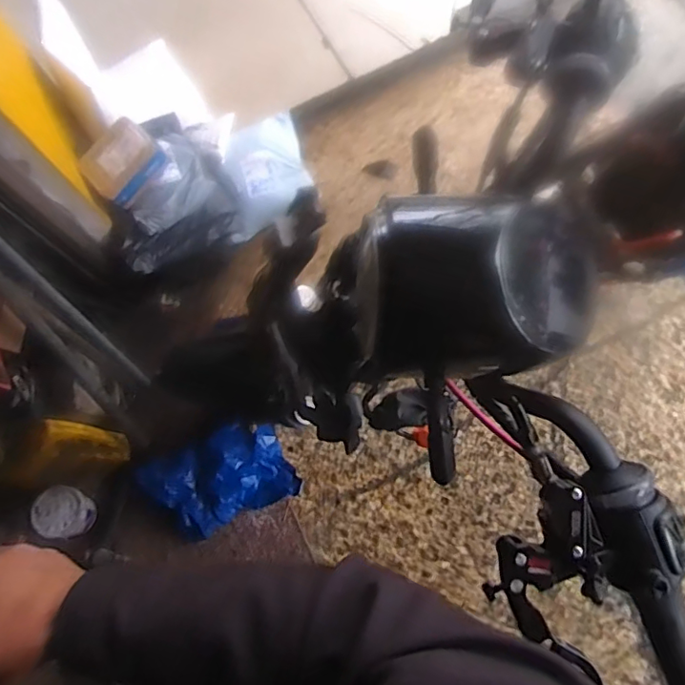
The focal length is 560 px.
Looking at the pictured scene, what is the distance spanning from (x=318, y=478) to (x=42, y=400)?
706mm

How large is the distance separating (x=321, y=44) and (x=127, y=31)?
586mm

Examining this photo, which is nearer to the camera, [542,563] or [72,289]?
[542,563]

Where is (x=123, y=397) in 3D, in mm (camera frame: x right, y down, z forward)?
(-591, 148, 1499)

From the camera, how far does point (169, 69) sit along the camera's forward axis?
5.326 ft

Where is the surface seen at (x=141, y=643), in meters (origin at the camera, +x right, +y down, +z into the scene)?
(-0.129, 0.194, 0.357)

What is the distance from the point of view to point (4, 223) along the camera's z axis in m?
1.254

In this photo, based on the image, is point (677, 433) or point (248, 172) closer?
point (677, 433)

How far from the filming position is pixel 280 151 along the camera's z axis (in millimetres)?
1624

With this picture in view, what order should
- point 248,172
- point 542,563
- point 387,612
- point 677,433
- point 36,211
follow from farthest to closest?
point 248,172 > point 677,433 > point 36,211 > point 542,563 > point 387,612

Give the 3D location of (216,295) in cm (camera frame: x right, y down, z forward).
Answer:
(-36.3, -13.6, 159.6)

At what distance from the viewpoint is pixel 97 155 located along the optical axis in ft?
4.357

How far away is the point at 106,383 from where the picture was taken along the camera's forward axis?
4.776ft

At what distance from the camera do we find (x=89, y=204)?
1330 millimetres

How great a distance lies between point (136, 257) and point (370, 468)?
2.571 feet

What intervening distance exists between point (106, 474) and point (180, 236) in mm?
657

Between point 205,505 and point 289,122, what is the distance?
111.3cm

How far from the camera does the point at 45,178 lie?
121.3 cm

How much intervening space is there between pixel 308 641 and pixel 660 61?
7.289 feet

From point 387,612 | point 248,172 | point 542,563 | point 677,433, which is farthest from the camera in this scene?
point 248,172

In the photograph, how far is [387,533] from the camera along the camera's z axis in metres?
1.380

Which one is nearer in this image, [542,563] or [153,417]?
[542,563]

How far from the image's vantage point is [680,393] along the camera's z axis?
142.9 centimetres
